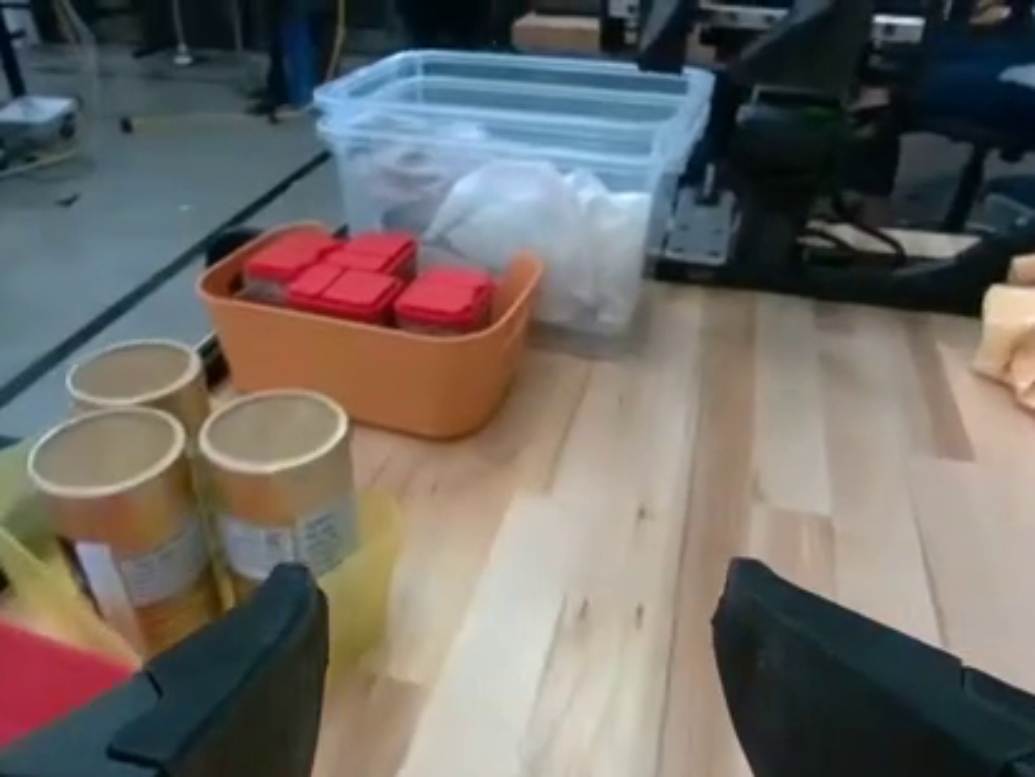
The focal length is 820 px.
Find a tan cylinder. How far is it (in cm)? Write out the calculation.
Location: (112, 482)
Opposite edges: (70, 556), (194, 499)
Size in the image = √((194 − 70)² + (556 − 499)²) = 136 px
True size ≈ 5.2 cm
Distance = focal length × true size / size in the image = 820 × 5.2 / 136 = 31.4 cm
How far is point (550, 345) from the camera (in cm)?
63.0
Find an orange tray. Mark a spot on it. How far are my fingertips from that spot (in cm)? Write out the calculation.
Where the fingertips would meet: at (519, 608), depth ≈ 11.0 cm
Orange tray: at (421, 383), depth ≈ 48.9 cm
Ahead = object depth − fingertip depth = 48.9 − 11.0 = 37.9 cm
Right of the fingertips ≈ -2.3 cm
Down from the fingertips ≈ -6.7 cm
Distance = √(ahead² + right² + down²) = √(37.9² + (-2.3)² + (-6.7)²) = 38.6 cm
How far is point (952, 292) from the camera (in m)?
0.66
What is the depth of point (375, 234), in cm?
58.5
